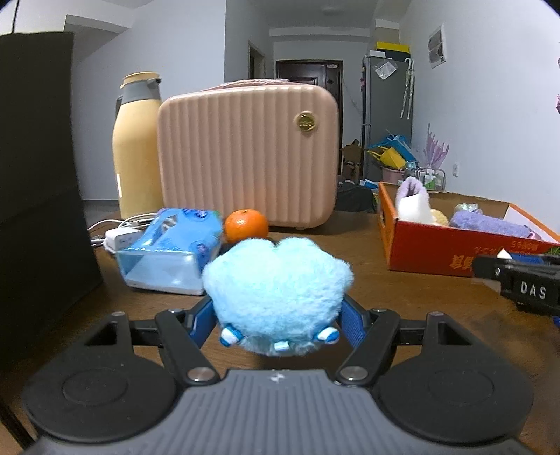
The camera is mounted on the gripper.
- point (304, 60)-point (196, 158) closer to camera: point (196, 158)
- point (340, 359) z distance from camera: 0.19 m
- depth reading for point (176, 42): 2.11 m
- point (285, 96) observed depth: 0.34 m
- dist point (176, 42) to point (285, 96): 2.80 m
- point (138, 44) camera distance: 2.15 m
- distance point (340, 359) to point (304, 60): 4.78 m
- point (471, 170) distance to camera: 1.26 m
